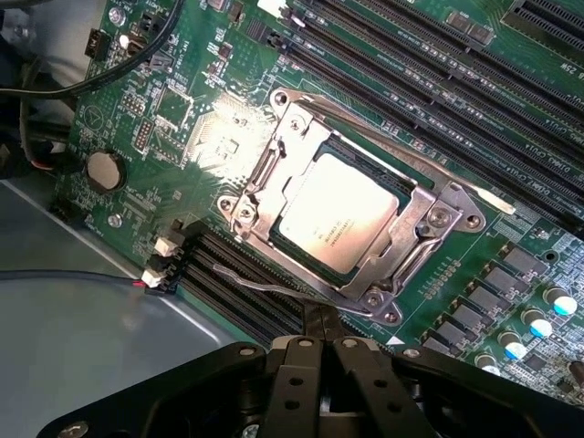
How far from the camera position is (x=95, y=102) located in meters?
0.182

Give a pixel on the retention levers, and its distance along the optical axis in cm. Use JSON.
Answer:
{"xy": [265, 286], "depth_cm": 17.7}

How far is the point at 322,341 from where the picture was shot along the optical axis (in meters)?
0.120

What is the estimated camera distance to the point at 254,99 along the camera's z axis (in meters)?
0.158

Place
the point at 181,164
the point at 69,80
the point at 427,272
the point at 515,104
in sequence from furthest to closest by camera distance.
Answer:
the point at 69,80 > the point at 181,164 > the point at 427,272 > the point at 515,104

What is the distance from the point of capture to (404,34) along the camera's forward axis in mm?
132

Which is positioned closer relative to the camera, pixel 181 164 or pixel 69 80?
pixel 181 164

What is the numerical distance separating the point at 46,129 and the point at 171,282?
0.117 m

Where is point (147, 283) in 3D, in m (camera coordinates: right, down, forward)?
(-0.072, 0.030, 0.180)

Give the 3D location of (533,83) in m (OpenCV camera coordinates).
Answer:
(0.085, -0.049, 0.125)

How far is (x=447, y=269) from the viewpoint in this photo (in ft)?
0.498

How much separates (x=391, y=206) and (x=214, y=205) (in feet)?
0.279

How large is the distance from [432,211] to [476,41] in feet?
0.207

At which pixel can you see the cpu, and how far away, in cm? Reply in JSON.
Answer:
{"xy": [338, 214], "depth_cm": 15.2}

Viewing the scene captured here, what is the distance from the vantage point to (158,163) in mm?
181

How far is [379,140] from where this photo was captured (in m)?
0.146

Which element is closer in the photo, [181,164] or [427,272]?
[427,272]

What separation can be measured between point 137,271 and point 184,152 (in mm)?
75

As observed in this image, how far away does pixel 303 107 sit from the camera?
14.7 centimetres
